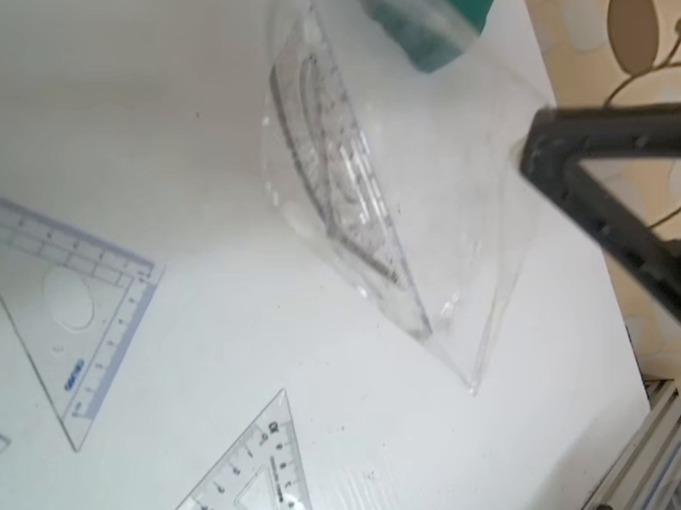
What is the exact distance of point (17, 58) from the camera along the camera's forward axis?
26.6cm

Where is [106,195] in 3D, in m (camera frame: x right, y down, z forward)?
(-0.104, -0.026, 0.270)

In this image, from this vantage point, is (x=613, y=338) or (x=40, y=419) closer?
(x=40, y=419)

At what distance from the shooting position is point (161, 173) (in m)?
0.284

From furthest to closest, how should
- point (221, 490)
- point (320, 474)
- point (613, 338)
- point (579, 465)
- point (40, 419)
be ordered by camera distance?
1. point (613, 338)
2. point (579, 465)
3. point (320, 474)
4. point (221, 490)
5. point (40, 419)

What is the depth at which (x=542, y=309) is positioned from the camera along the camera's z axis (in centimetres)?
41.4

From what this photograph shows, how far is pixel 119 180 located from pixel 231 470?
14.5 cm

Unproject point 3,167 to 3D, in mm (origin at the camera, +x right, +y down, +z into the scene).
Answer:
(-135, -34, 255)

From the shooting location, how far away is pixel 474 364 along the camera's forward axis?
36.1 centimetres

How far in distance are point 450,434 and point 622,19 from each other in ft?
1.505

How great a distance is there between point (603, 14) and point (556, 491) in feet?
1.571

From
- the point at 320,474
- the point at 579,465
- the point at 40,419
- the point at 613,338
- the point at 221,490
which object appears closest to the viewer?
the point at 40,419

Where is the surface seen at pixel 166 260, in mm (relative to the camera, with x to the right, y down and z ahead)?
(-81, 3, 276)

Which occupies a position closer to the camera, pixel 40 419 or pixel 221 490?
pixel 40 419

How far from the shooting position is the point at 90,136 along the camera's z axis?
0.273 m

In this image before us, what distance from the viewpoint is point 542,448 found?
0.379 m

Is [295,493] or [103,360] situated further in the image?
[295,493]

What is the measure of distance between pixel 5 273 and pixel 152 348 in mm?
61

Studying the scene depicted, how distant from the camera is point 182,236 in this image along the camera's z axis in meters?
0.282

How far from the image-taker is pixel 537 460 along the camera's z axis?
14.73 inches

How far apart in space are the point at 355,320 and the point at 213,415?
94 millimetres

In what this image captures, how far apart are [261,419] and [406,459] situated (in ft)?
0.328

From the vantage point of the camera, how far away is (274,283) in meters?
0.300
